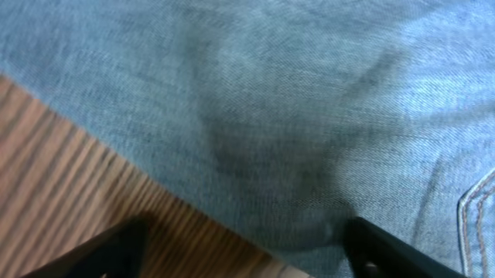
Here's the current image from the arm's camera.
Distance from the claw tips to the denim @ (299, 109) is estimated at 5.1 centimetres.
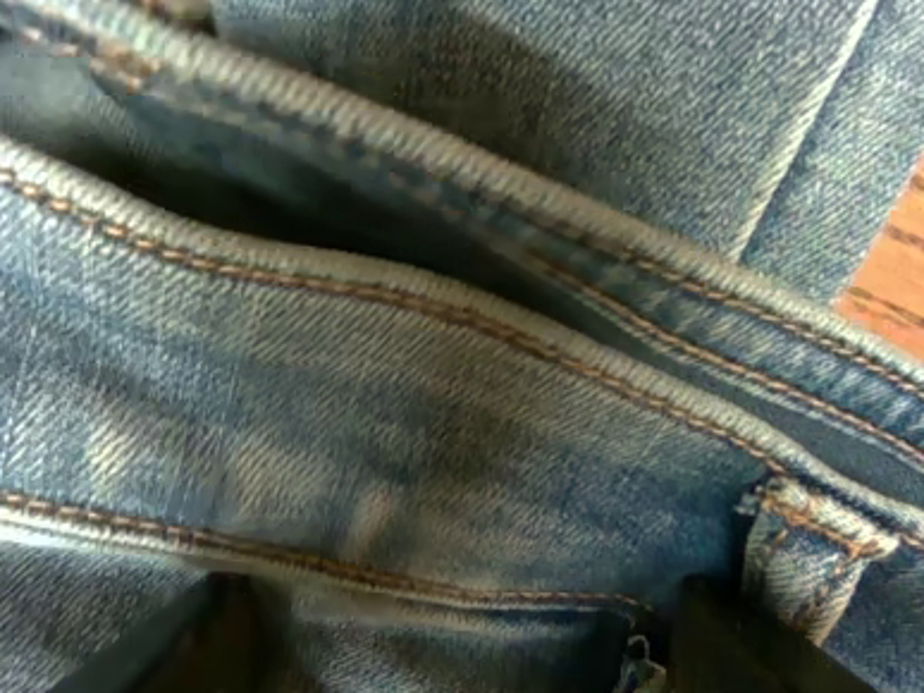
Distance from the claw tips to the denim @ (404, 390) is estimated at 3.2 centimetres.
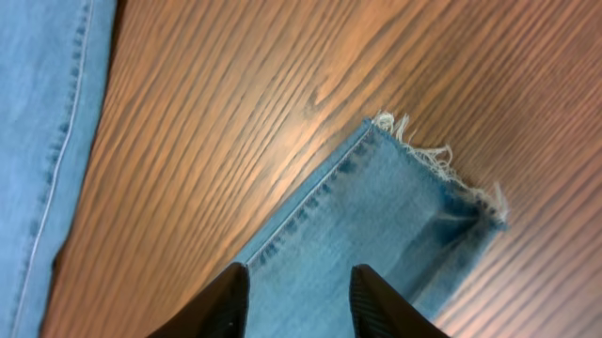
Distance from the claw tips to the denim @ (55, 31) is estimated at 27.6 centimetres.
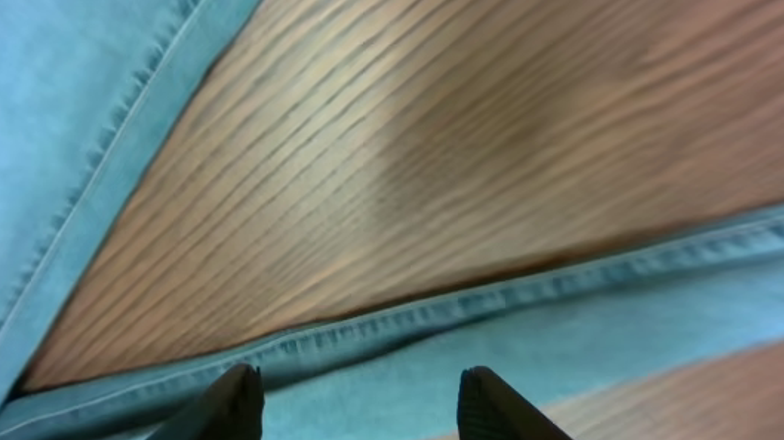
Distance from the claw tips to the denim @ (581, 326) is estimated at 23.7 centimetres.
